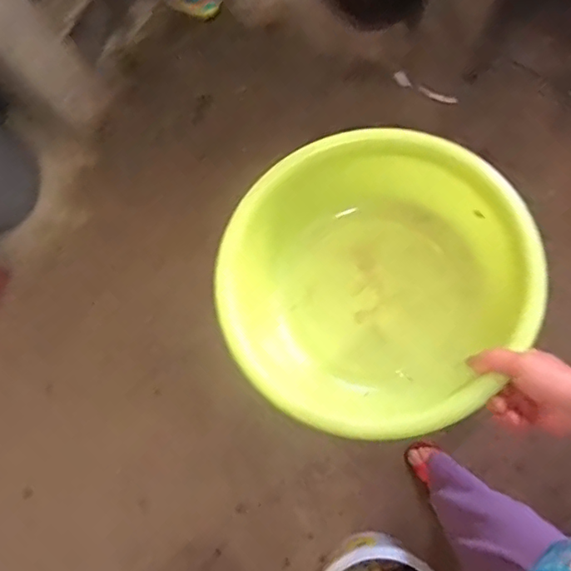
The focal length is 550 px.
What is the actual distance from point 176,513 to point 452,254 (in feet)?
3.06

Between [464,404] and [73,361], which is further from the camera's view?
[73,361]

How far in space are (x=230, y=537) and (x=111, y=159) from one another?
96.4 centimetres

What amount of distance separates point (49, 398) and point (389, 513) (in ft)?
2.75

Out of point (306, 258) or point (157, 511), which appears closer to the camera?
point (306, 258)

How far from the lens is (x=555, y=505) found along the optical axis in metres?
1.14

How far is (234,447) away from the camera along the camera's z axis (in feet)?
4.24

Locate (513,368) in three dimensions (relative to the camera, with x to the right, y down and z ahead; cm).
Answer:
(21.6, 7.8, 51.5)

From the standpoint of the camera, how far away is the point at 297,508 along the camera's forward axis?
1249mm

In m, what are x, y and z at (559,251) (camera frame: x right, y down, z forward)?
(0.747, -0.092, 1.486)

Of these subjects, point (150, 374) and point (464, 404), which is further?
point (150, 374)

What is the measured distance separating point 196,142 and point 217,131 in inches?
2.72

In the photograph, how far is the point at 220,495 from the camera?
126.2 cm

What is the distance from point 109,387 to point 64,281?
0.940 ft

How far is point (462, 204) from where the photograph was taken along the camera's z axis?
0.65 metres

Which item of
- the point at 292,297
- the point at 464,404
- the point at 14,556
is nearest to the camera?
the point at 464,404

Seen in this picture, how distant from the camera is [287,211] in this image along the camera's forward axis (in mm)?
708

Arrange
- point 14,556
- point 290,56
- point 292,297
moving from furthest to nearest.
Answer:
point 290,56, point 14,556, point 292,297

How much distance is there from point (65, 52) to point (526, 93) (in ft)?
3.59

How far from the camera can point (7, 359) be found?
1335mm

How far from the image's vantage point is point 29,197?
1.37 metres

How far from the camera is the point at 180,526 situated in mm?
1251

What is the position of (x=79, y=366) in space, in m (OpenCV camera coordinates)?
(-0.501, 0.197, 1.328)
